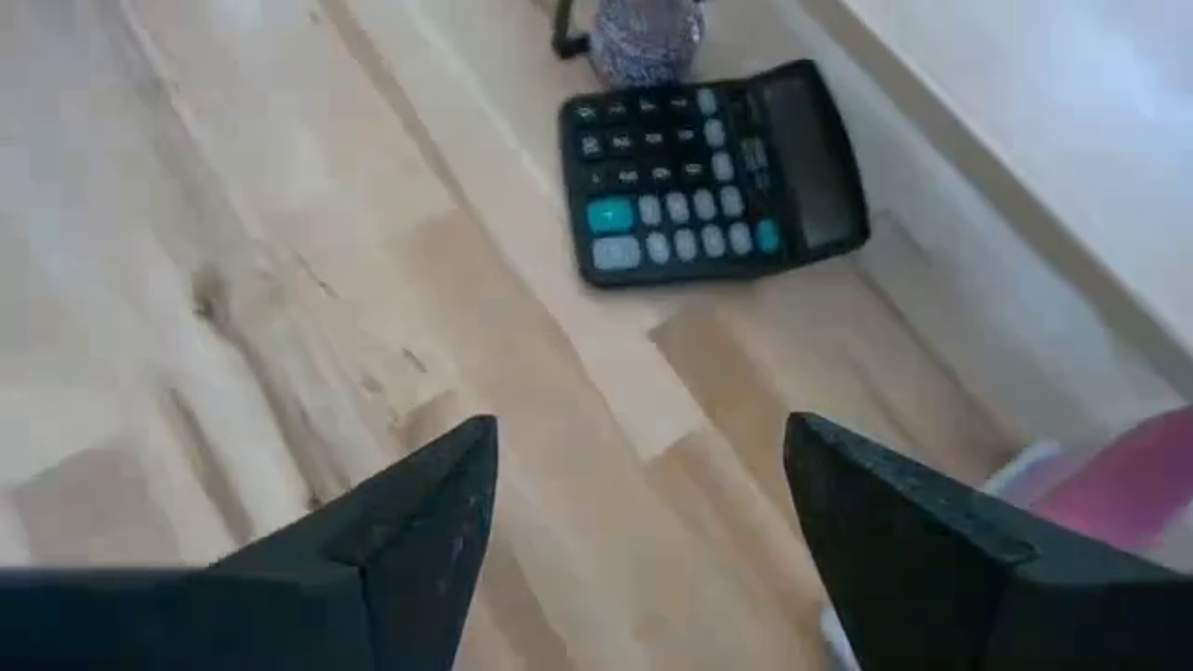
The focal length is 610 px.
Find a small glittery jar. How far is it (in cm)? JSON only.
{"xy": [647, 30], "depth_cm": 32.7}
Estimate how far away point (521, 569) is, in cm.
25.3
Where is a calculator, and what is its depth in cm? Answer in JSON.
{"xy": [714, 183], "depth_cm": 30.1}
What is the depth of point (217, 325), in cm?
27.0
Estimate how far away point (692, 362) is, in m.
0.30
